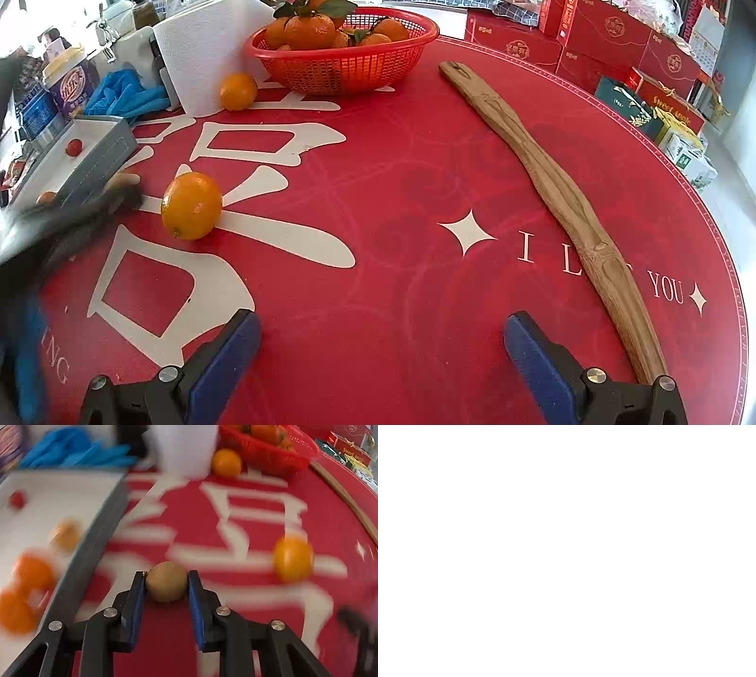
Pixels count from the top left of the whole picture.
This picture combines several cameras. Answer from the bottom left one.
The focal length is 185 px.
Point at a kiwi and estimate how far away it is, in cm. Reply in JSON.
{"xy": [166, 585], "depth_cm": 10.0}
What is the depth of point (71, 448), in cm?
19.6
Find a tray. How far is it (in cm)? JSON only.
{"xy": [98, 536], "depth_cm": 12.6}
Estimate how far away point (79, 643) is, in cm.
6.1
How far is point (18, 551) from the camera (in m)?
0.142
